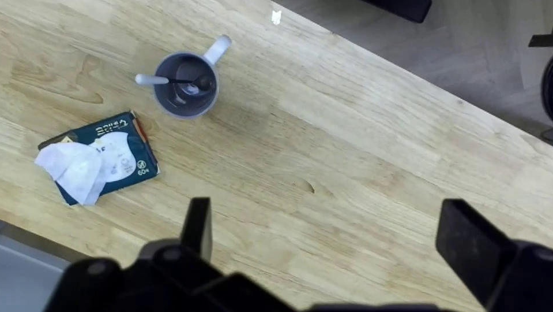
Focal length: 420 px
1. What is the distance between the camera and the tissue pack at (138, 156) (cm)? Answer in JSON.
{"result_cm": 65.2}
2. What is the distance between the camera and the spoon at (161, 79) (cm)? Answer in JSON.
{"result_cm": 52.5}
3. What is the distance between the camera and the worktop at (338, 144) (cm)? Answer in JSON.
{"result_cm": 69.7}
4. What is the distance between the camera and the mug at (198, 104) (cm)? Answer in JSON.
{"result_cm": 58.8}
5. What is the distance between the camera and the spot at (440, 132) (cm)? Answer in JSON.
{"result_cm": 70.3}
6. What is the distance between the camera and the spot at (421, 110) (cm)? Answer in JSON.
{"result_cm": 69.2}
